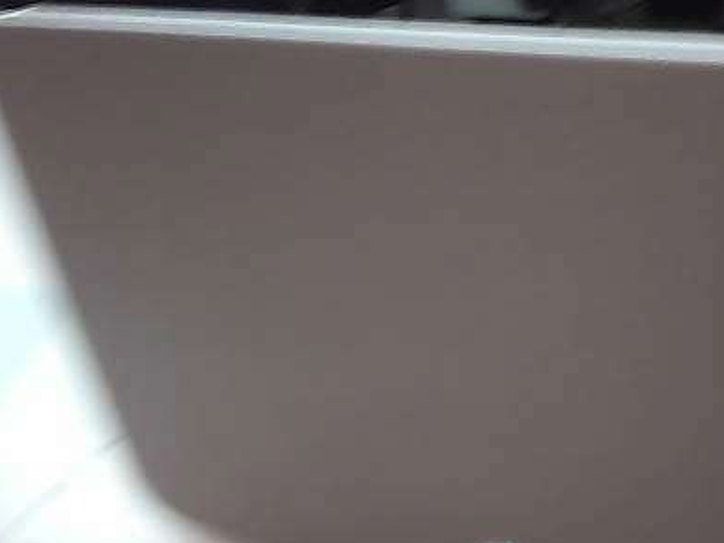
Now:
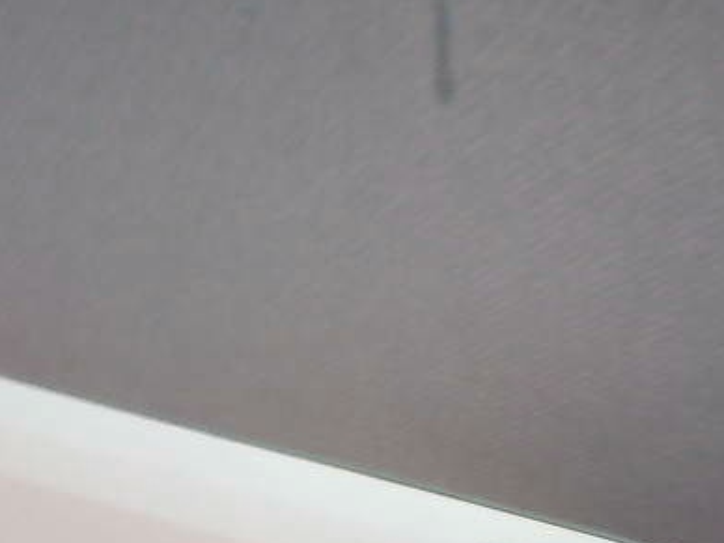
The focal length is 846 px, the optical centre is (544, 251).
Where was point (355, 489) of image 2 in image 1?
out of view
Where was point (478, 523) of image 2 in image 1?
out of view
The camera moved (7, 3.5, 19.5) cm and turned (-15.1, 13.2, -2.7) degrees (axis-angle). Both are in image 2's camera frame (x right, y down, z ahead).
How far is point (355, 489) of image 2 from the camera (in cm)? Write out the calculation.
Match in image 1: out of view, so can't triangulate
Estimated depth ≈ 30.1 cm
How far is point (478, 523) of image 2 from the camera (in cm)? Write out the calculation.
Match in image 1: out of view, so can't triangulate
Estimated depth ≈ 29.7 cm
